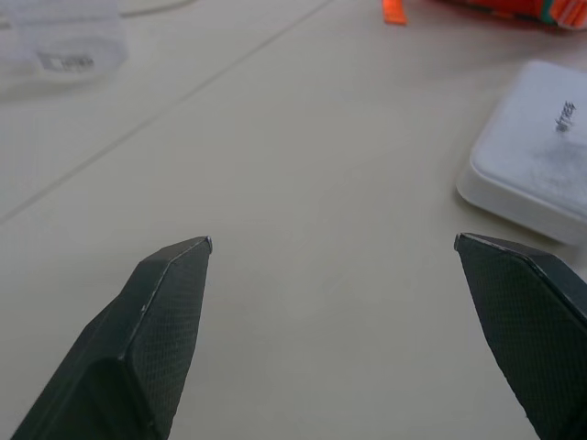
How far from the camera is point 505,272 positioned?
3.07 inches

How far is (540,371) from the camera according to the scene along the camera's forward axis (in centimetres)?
6.7

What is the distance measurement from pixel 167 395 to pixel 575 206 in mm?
219

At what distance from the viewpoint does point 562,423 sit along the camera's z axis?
63 millimetres

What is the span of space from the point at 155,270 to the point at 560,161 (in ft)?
0.77

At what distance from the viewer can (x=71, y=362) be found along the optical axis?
57mm

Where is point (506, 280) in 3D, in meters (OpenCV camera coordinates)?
(0.046, 0.013, 0.078)

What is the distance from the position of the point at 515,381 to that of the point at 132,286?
80mm

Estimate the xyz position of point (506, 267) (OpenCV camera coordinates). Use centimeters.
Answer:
(4.6, 1.0, 7.8)

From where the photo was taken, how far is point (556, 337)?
64 millimetres

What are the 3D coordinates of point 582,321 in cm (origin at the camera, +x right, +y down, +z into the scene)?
(4.8, 1.7, 5.9)

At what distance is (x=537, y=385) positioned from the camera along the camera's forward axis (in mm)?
68

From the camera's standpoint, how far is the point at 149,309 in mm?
63

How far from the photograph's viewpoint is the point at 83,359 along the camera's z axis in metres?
0.06

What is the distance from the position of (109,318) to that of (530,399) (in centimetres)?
8.1

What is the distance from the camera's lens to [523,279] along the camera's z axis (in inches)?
2.85
